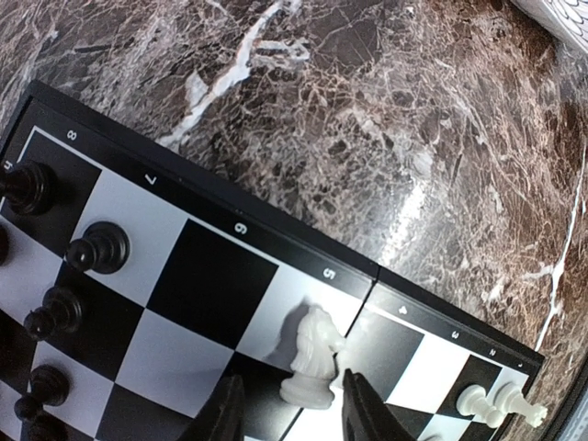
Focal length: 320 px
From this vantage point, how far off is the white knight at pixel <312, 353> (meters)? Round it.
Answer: 0.09 meters
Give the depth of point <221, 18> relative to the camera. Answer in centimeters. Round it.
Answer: 11 centimeters
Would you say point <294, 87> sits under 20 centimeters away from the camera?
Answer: yes
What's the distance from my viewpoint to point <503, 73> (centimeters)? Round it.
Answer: 13 centimeters
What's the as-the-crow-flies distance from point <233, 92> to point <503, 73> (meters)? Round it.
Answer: 0.15 meters
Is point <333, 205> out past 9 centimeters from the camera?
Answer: yes
